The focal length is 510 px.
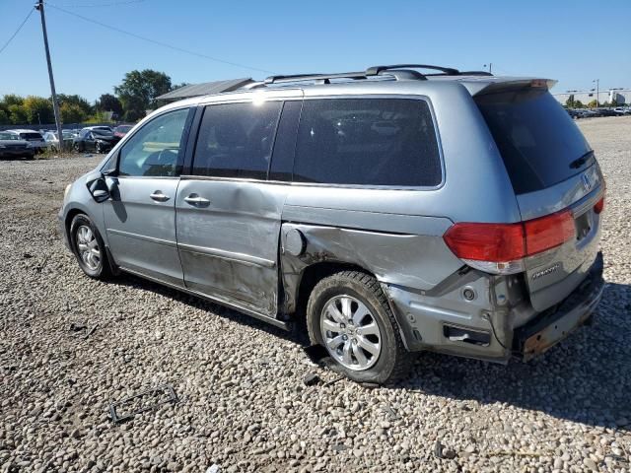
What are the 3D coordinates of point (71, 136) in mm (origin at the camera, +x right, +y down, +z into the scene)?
(-16539, -6783, 34469)

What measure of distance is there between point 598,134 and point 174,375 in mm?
33850

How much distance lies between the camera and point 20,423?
3102 millimetres

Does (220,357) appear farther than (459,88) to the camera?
Yes

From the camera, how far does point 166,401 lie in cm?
326

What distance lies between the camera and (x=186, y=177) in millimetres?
4086

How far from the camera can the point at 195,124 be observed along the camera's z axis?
4133 millimetres

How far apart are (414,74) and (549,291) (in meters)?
1.52

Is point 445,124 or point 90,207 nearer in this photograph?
point 445,124

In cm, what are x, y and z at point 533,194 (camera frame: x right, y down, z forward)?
(113, -22, 264)

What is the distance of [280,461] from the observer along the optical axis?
2.69m

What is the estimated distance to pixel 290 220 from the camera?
131 inches

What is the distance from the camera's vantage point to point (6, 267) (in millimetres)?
6215

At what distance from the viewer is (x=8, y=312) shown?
15.7 ft

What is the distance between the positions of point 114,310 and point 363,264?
2802 mm

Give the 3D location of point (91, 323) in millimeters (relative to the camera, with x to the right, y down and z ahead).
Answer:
(-1978, 769, 4484)

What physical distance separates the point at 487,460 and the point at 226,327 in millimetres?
2350

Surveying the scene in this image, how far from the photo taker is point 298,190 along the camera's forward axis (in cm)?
331

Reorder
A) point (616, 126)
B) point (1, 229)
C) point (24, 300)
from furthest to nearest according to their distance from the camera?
point (616, 126) → point (1, 229) → point (24, 300)

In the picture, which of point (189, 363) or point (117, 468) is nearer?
point (117, 468)

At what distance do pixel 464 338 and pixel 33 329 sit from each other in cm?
367

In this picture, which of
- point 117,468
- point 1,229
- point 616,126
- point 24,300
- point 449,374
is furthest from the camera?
point 616,126

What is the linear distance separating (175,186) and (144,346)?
130cm
